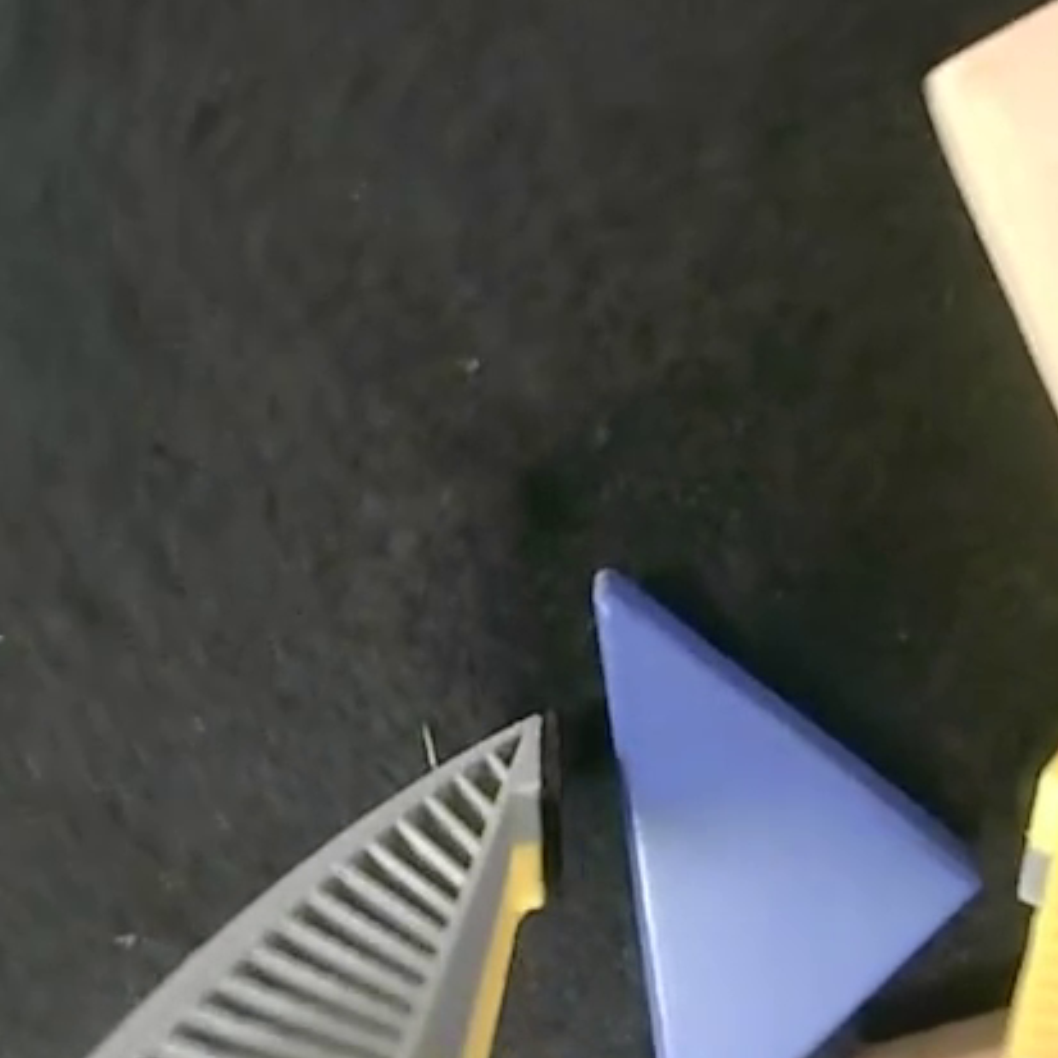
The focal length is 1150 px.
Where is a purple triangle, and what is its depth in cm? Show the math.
Position in the image: (736, 864)
Edge pixels: (631, 875), (949, 832)
Size in pixels = √((949 - 631)² + (875 - 832)²) = 321 px
Actual size ≈ 3.4 cm
Distance from the camera = focal length · actual size / size in pixels = 1150 · 3.4 / 321 = 12.2 cm
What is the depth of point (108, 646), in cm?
14.0
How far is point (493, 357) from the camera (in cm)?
12.2
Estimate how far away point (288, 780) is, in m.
0.139
